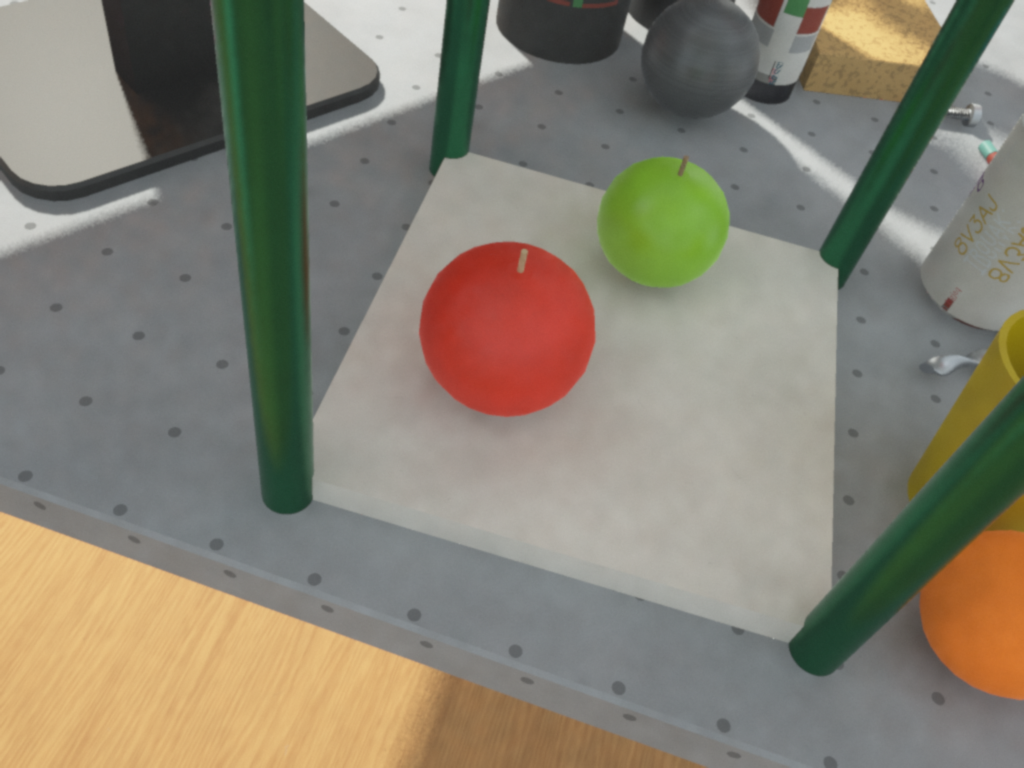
Say which is more distant from the camera: the ball at (700, 57) or the box at (870, 48).
Answer: Out of the ball at (700, 57) and the box at (870, 48), the one further from the camera is the box.
Distance from camera to the bolt at (966, 114): does it exceed 820 mm?
Answer: no
Distance of the spot at pixel (55, 341) from the lens?
Answer: The distance between the camera and the spot at pixel (55, 341) comes out to 409 mm.
